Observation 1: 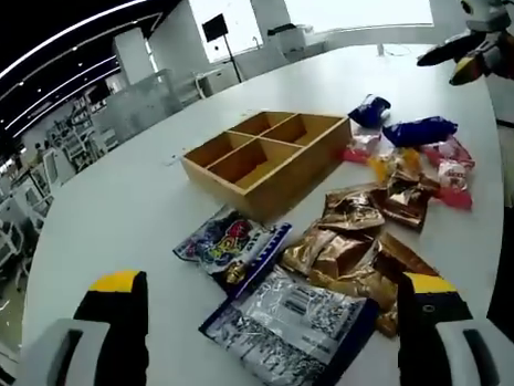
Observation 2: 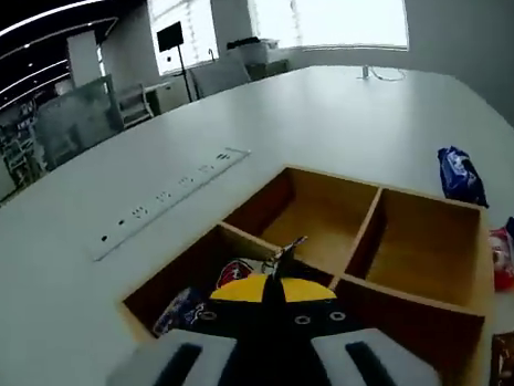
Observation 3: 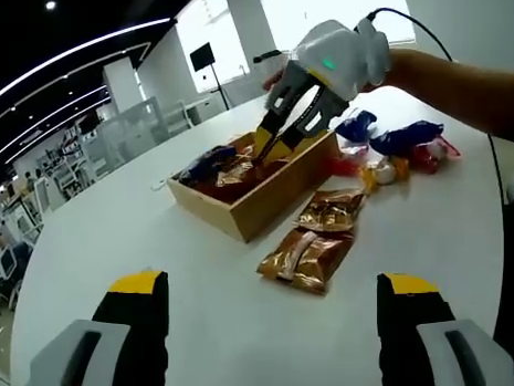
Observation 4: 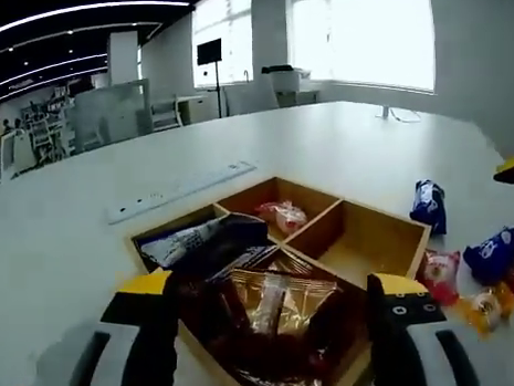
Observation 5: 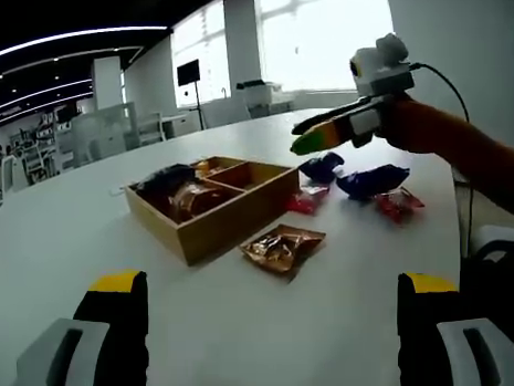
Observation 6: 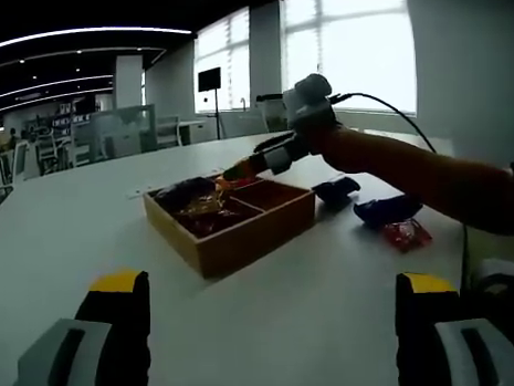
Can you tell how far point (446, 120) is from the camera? Roughly 155.8 cm.
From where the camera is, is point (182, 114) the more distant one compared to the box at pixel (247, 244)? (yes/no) Yes.
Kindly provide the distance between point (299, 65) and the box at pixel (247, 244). Roughly 292.3 cm.
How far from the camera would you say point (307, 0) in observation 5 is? Roughly 194.7 cm.
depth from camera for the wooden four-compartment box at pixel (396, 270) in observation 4 Roughly 18.5 cm.
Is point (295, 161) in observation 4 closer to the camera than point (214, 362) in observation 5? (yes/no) No.
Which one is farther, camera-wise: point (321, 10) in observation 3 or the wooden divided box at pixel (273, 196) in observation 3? Point (321, 10) in observation 3.
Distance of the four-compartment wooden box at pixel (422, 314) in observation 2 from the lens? Roughly 9.1 cm.
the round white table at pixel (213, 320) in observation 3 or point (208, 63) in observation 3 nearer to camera The round white table at pixel (213, 320) in observation 3.
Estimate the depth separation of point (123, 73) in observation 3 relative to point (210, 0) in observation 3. Roughly 155.4 cm.
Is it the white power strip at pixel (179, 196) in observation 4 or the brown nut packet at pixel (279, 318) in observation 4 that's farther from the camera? The white power strip.
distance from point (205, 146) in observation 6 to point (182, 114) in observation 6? Roughly 433.3 cm.
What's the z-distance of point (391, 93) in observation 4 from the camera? Roughly 183.9 cm.
